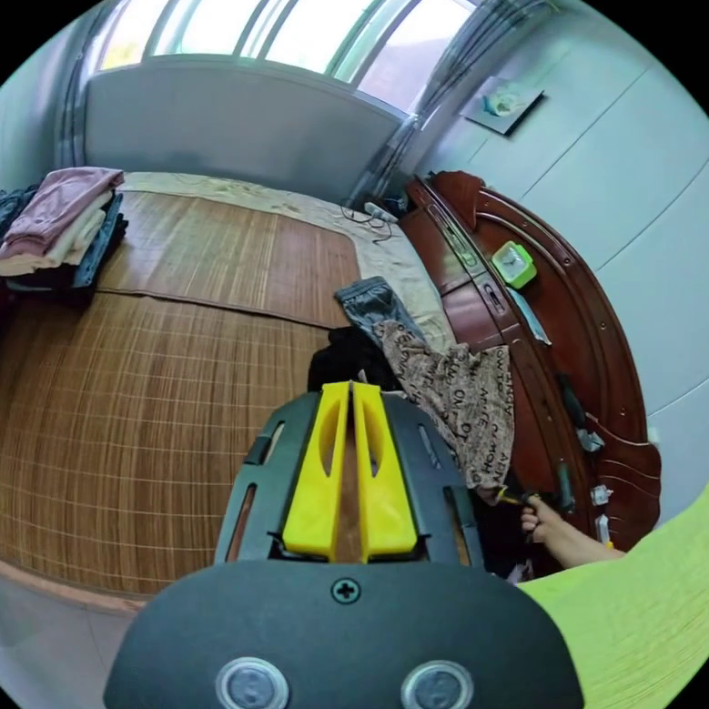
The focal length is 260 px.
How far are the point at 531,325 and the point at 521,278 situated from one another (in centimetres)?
26.5

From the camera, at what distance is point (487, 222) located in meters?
1.254

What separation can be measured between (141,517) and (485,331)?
1250 mm

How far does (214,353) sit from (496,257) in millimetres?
1268

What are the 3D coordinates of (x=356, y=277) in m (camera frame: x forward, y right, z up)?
(1.106, 0.008, 0.339)

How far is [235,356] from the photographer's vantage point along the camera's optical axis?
636 mm

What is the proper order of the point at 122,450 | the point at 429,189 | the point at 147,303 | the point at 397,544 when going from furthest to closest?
the point at 429,189 → the point at 147,303 → the point at 122,450 → the point at 397,544

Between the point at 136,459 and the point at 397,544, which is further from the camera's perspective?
the point at 136,459

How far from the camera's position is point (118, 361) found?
46.6 centimetres

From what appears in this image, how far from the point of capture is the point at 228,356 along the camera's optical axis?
62.7 cm

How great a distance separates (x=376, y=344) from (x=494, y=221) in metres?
1.072

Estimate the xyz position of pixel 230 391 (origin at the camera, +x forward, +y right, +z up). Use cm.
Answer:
(57.6, -30.2, -8.5)

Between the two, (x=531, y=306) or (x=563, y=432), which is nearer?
(x=563, y=432)

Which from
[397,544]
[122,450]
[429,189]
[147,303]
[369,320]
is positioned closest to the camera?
[397,544]

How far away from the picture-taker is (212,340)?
24.68 inches

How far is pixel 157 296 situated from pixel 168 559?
0.674m

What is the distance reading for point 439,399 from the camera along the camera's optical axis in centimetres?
81.6

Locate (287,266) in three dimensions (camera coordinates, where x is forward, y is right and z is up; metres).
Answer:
(0.931, -0.251, 0.338)

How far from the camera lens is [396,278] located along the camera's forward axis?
3.954ft

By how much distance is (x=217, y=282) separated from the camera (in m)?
0.737

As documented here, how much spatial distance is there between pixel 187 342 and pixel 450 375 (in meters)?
0.865

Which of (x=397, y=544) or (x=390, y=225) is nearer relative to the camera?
(x=397, y=544)

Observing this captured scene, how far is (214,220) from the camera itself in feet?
2.978
